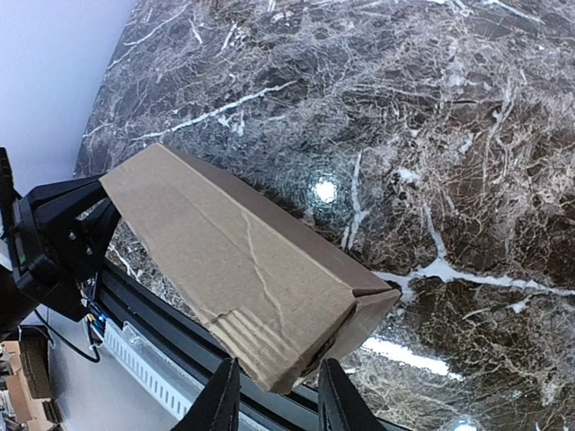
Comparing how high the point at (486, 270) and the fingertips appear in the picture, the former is higher.
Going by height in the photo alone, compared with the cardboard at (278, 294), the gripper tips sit lower.
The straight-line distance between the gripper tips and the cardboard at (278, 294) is 0.033m.
